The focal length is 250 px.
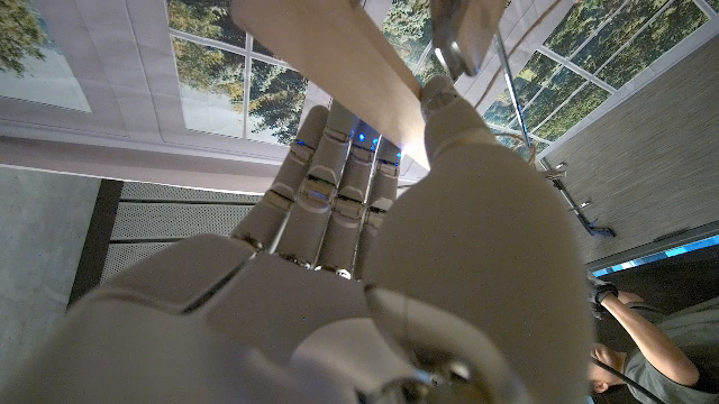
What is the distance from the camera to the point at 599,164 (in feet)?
5.30

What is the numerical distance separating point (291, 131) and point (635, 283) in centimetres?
204.5

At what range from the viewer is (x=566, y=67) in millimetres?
651

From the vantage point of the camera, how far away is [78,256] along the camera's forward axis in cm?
103.6

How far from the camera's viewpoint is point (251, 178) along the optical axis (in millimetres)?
727

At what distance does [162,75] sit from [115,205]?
3.608 feet

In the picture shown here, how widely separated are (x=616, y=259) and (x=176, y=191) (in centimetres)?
256.3

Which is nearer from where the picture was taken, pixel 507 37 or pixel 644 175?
pixel 507 37

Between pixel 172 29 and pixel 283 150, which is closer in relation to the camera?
pixel 172 29

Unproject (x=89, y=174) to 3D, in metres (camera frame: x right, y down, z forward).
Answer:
(-0.663, -0.081, 0.604)

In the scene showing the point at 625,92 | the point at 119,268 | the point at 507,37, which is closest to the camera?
the point at 507,37

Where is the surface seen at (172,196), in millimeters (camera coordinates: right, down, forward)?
(-992, -66, 1296)

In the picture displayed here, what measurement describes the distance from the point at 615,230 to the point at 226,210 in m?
2.31

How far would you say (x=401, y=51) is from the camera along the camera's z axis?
51.3cm

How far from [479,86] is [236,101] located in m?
0.57

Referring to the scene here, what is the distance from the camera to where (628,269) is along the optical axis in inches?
59.12

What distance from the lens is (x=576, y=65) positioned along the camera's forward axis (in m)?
0.65

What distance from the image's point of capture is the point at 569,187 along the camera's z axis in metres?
1.76

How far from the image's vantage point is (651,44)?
646mm

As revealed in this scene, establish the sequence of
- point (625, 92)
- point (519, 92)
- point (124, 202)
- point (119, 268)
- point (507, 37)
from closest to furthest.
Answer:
point (507, 37)
point (519, 92)
point (625, 92)
point (119, 268)
point (124, 202)

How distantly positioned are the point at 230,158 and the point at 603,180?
2103 millimetres

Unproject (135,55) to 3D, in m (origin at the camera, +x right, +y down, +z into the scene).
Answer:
(-0.387, -0.243, 0.423)

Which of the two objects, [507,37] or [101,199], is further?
[101,199]
